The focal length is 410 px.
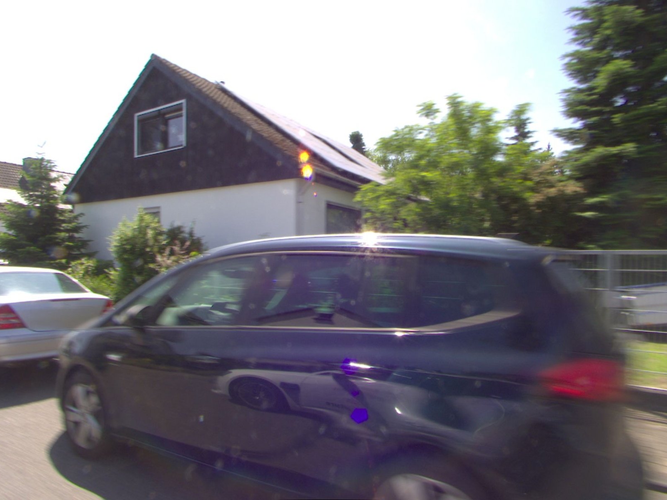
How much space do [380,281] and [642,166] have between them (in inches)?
418

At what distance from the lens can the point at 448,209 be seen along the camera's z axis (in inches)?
365

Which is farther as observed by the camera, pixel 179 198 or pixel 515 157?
pixel 179 198

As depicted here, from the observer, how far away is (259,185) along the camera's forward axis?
34.2 feet

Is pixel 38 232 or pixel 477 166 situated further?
pixel 38 232

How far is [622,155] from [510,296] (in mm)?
9430

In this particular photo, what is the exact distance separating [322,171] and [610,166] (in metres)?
6.53

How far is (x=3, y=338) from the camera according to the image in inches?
177

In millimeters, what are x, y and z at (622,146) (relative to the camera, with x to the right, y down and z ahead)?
(6648, -2286, 9611)

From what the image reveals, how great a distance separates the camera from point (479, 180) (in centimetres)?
900

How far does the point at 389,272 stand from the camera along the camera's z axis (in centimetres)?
224

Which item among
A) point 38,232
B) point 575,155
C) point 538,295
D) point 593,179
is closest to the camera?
point 538,295

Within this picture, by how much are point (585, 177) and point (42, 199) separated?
16.4 metres

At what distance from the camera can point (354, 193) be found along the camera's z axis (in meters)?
11.0

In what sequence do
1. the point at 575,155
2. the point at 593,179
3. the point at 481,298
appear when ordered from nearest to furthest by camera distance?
the point at 481,298
the point at 593,179
the point at 575,155

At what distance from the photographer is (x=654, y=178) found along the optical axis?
9131mm

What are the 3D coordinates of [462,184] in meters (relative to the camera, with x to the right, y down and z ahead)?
(3.37, -1.64, 10.77)

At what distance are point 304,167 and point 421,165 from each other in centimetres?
272

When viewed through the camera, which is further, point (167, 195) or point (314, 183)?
point (167, 195)

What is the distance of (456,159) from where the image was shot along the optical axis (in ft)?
27.3

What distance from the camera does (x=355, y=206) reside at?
12.6 meters

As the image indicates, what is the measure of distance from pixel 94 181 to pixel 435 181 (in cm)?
1157

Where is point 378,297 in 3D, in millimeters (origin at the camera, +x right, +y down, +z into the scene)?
(233, 238, 2126)
